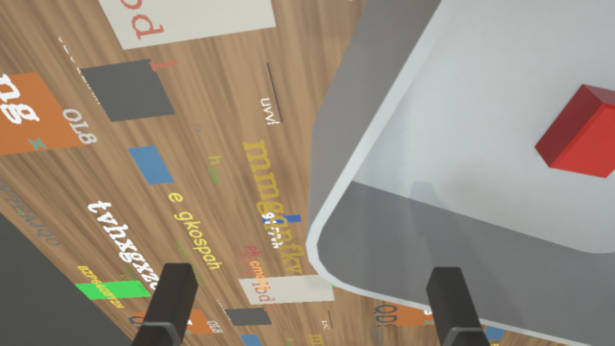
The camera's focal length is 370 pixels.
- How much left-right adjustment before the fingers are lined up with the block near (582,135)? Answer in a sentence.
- With respect to the gripper tips, the lateral displacement of the block near (582,135) is 10.8 cm right.
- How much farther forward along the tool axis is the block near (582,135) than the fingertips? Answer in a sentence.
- Along the tool axis, the block near (582,135) sits beyond the tool tip by 5.1 cm.
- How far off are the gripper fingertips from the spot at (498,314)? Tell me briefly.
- The spot at (498,314) sits 9.3 cm from the gripper's fingertips.
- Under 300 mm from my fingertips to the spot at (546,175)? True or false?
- True.
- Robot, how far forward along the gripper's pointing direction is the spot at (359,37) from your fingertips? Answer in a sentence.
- The fingertips would come level with the spot at (359,37) after a forward move of 5.9 cm.
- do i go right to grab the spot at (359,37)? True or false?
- True.
